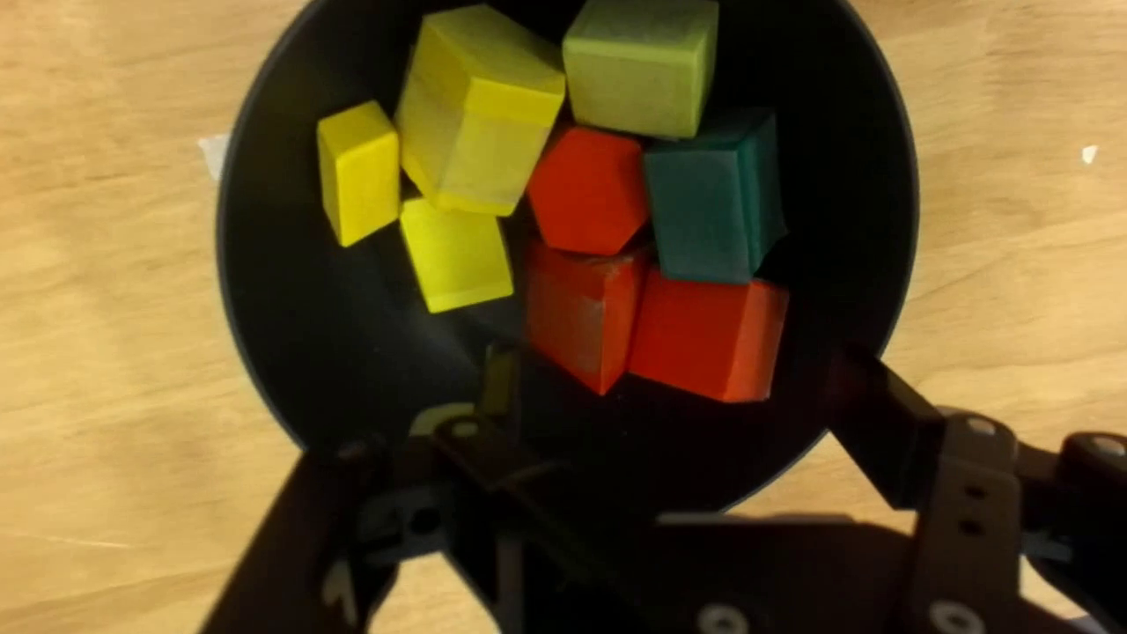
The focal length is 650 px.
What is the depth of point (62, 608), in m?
0.268
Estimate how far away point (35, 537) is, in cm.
25.3
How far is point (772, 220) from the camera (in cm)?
18.2
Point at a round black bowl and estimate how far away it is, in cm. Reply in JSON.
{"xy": [352, 325], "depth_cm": 19.9}
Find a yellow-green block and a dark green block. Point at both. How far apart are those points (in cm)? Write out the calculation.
Yellow-green block: at (639, 83), depth ≈ 16.0 cm
Dark green block: at (699, 210), depth ≈ 17.2 cm
Offset across the image ≈ 3.4 cm
Depth offset = 17.2 − 16.0 = 1.2 cm
Distance = √(offset across the image² + depth offset²) = √(3.4² + 1.2²) = 3.6 cm
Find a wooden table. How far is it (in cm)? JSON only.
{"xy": [115, 335], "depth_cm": 22.2}
